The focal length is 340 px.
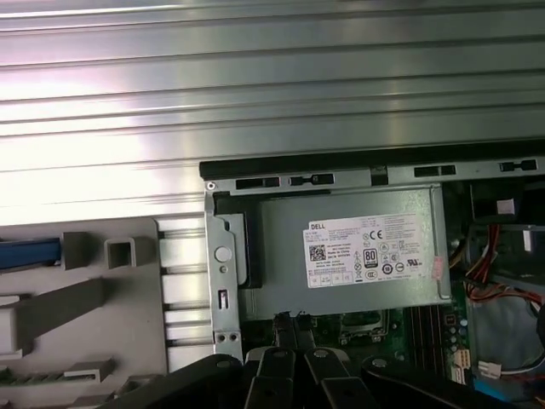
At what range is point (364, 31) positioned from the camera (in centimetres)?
38.3

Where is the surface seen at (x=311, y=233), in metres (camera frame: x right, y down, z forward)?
(0.025, 0.016, 0.216)

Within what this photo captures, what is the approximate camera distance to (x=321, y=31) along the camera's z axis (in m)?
0.38

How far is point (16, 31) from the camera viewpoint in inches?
14.77

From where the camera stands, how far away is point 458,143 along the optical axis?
379 mm

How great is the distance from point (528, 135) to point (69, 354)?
0.56m

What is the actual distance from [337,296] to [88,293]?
0.26 metres

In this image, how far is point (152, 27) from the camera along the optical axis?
1.239 feet

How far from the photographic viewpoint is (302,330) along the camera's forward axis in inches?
5.88

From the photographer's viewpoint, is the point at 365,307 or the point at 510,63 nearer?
the point at 365,307

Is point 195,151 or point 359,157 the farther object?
point 195,151

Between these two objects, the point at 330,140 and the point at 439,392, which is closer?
the point at 439,392

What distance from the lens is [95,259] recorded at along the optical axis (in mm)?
361

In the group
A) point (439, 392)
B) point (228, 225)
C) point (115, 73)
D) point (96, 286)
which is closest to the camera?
point (439, 392)

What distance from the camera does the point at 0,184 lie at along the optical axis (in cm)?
36.8

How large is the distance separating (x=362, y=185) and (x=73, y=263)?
0.965ft

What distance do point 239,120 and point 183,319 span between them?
228mm

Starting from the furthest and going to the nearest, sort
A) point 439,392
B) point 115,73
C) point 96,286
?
point 115,73
point 96,286
point 439,392

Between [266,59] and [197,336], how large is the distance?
31.7 cm

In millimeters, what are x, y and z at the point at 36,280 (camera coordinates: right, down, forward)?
(-254, 78, 358)

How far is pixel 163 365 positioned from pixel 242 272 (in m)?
0.23

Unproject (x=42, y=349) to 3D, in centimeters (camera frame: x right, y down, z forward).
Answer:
(-24.6, 15.1, 35.5)

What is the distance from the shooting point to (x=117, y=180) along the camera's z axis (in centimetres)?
37.1
